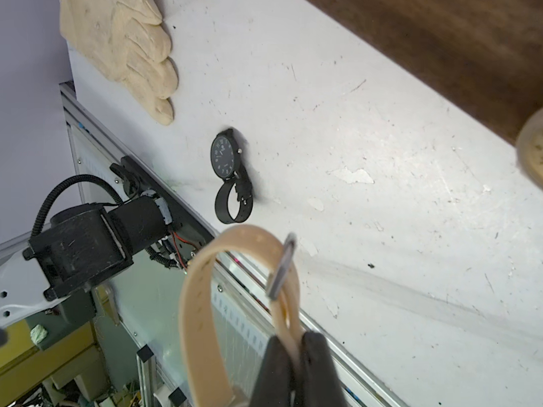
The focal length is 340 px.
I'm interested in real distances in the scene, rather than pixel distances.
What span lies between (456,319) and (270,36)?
234 mm

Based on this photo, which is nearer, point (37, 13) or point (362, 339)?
point (362, 339)

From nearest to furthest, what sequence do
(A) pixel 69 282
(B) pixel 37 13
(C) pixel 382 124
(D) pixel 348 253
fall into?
(C) pixel 382 124 → (D) pixel 348 253 → (A) pixel 69 282 → (B) pixel 37 13

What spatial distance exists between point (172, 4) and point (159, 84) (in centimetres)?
7.8

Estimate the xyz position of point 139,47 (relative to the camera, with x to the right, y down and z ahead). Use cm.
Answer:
(-14.1, -15.8, 35.6)

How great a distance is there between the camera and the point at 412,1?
99 mm

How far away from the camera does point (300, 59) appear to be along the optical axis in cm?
23.6

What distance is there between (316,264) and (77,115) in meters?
0.508

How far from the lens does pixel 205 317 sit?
0.115 meters

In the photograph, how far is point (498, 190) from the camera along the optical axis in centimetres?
18.4

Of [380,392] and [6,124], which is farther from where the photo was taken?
[6,124]

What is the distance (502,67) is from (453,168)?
113mm

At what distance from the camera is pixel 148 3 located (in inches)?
12.23

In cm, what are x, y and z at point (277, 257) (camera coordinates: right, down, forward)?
(0.2, 1.3, 9.2)

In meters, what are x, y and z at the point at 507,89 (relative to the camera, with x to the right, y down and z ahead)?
(0.072, -0.032, 0.095)

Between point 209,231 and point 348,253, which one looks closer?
point 348,253

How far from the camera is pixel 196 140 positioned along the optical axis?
37.2 centimetres

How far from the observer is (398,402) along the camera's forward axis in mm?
322

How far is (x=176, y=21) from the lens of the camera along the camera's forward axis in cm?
31.5

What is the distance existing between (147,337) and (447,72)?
855 mm

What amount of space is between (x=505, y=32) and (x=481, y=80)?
0.049 ft

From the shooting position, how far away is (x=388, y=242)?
25.1cm

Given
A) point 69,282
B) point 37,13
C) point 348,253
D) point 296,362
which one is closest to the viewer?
point 296,362
